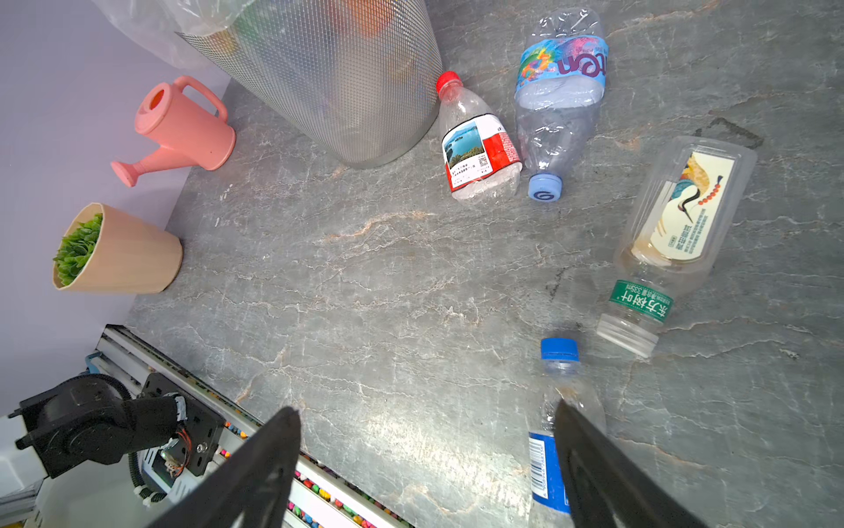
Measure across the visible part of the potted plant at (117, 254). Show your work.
Actual size ≈ 12.5 cm
Opposite edges: (116, 292), (119, 210)
Size in pixels = √((119 - 116)² + (292 - 210)²) = 82 px
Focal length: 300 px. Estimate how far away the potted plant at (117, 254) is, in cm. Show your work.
Depth = focal length × actual size / size in pixels = 300 × 12.5 / 82 = 45.7 cm
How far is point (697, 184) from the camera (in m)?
0.222
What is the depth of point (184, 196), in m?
0.614
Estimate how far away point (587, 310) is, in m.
0.282
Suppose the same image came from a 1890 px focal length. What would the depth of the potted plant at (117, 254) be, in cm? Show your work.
Depth = focal length × actual size / size in pixels = 1890 × 12.5 / 82 = 288.1 cm
